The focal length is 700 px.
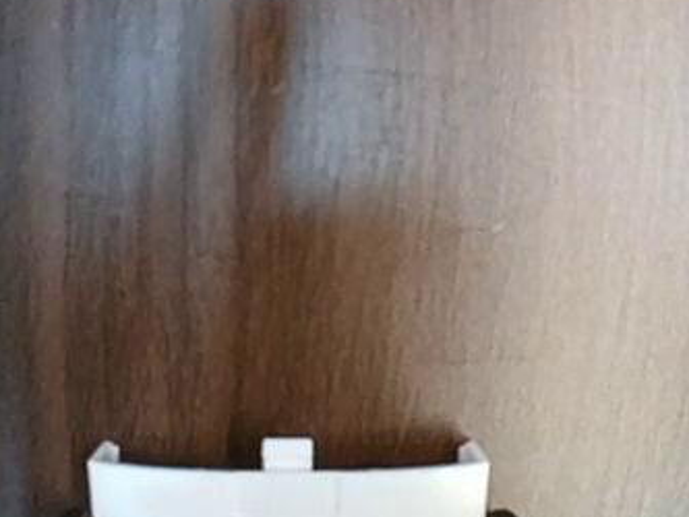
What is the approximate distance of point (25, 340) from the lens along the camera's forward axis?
95mm

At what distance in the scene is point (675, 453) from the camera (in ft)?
0.339

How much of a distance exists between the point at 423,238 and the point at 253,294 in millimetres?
25

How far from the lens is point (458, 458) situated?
0.101 meters

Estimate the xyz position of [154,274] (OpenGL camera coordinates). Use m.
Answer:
(-0.027, -0.002, -0.096)

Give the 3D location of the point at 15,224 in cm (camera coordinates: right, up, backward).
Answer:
(-4.8, 0.4, -9.4)

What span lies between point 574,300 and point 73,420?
0.250ft

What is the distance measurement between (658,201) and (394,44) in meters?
0.047

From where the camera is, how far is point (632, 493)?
103mm

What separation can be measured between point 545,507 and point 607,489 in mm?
11

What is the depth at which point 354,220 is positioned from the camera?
0.319 ft

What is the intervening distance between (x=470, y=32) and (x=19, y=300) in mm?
77

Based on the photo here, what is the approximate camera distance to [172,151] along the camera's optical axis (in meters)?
0.095

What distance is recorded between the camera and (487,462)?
101mm

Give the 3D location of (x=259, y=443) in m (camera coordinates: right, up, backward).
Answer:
(-0.012, -0.027, -0.098)

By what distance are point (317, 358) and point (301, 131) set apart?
32 mm

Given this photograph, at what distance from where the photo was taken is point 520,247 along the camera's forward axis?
99mm

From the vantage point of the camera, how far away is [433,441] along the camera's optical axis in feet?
0.329
